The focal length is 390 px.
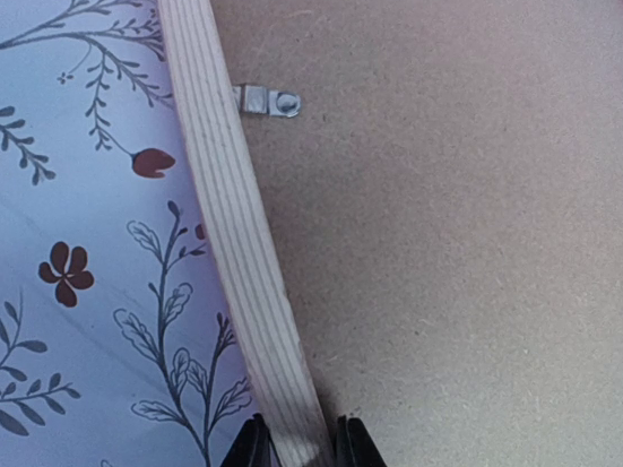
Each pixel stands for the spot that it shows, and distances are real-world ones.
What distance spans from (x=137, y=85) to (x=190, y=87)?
0.025 m

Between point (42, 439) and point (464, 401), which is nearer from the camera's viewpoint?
point (42, 439)

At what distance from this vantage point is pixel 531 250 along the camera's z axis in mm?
123

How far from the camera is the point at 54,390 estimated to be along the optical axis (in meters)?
0.086

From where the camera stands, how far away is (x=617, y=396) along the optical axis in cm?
13.2

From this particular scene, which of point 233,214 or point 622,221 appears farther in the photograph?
point 622,221

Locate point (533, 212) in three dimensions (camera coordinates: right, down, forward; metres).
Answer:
(0.080, -0.008, 0.124)

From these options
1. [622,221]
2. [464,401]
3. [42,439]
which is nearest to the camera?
[42,439]

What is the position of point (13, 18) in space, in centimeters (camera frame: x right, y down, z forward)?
(-10.0, -7.4, 8.9)

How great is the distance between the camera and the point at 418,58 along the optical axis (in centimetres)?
11.9

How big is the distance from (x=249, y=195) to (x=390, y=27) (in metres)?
0.079

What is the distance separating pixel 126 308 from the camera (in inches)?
3.75

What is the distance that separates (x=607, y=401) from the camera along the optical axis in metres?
0.130

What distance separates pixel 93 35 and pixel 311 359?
0.120 metres

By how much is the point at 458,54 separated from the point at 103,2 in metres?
0.125

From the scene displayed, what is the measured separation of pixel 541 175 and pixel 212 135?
0.117 m

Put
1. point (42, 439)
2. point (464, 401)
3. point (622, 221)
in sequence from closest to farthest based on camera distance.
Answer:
point (42, 439) < point (464, 401) < point (622, 221)

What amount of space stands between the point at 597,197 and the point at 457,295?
0.289 ft

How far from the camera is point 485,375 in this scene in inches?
4.54

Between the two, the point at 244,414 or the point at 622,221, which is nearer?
the point at 244,414

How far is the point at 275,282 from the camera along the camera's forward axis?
0.090m

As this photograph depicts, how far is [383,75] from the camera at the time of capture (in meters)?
0.116

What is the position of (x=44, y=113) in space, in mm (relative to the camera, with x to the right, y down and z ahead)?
(-79, -36, 92)
